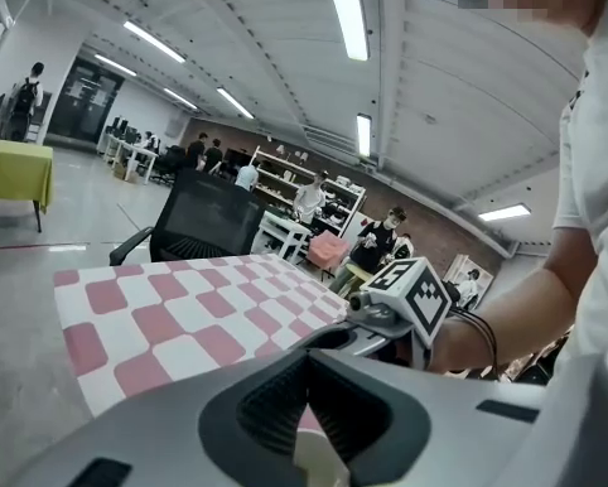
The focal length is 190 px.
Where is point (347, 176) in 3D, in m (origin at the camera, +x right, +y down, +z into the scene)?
(1.033, -1.615, 4.398)

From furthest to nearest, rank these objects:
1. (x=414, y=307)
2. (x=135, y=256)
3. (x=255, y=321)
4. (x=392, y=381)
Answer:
1. (x=135, y=256)
2. (x=255, y=321)
3. (x=414, y=307)
4. (x=392, y=381)

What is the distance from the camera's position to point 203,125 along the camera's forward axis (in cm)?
515.3

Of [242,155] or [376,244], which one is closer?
[376,244]

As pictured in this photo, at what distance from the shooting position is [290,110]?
349.8 centimetres

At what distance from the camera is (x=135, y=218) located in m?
2.071

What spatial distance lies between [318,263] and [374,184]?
2.322 metres

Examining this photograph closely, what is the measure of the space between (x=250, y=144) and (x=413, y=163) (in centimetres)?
407.8

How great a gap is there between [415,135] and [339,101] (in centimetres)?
132.7

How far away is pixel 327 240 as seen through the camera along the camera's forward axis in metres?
3.899

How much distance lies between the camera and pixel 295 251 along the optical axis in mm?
2846

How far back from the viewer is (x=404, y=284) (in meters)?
0.170

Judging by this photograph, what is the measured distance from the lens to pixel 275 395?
6.9cm

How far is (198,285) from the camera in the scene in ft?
1.323

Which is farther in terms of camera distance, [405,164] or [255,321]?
[405,164]

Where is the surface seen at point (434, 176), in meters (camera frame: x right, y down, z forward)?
(2.606, -1.387, 3.336)

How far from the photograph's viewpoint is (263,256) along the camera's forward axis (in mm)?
800

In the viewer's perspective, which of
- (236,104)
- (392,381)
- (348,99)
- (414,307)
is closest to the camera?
(392,381)

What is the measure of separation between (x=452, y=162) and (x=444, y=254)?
2.204 metres

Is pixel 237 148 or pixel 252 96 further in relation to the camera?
pixel 237 148

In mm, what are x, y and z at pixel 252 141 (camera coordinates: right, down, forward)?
(-1386, -2820, 4874)

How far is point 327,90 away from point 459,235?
13.338 feet

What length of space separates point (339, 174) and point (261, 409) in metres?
4.760
